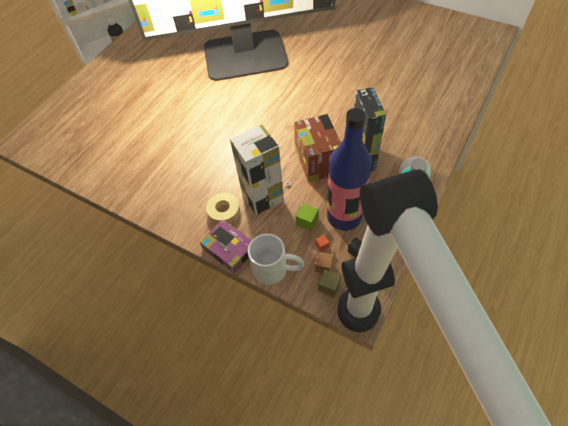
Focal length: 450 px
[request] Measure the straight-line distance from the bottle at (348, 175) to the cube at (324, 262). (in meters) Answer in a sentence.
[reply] I'd say 0.188 meters.
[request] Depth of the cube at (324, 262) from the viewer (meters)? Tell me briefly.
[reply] Around 0.883 meters.
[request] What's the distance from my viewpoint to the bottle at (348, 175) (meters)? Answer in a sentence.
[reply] The bottle at (348, 175) sits about 0.795 meters away.
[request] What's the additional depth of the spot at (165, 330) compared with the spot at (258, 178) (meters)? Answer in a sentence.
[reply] Depth difference is 0.647 meters.
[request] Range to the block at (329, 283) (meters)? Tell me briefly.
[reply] 0.855 meters from the camera.
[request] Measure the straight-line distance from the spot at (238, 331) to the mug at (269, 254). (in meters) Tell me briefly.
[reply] Around 0.681 meters, point to point.
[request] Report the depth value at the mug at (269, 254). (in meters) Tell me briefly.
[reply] Depth: 0.928 meters.
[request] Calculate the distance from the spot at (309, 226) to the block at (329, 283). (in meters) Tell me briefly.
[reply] About 0.142 meters, straight-line.
